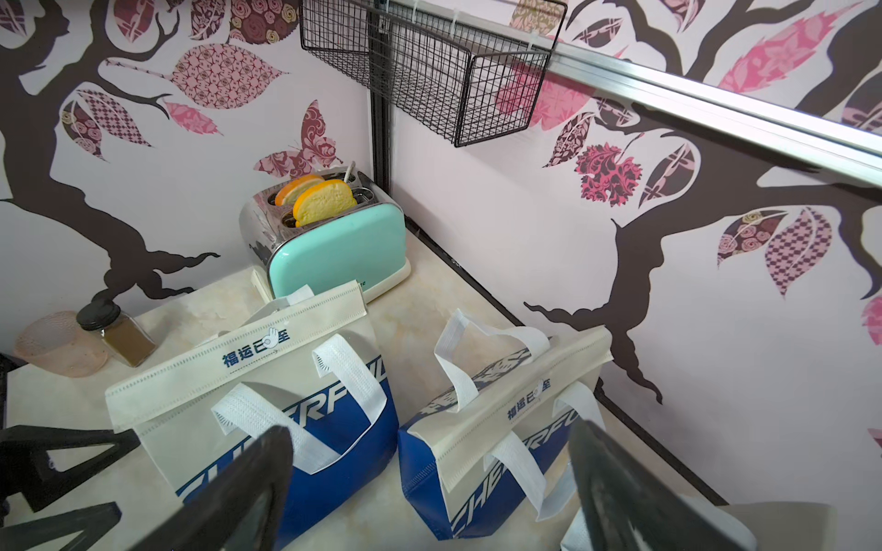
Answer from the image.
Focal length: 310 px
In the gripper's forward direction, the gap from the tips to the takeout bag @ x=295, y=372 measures 0.148 meters.
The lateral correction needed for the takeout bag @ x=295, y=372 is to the left.
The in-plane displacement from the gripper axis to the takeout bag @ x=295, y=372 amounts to 0.125 meters to the left and 0.120 meters down.
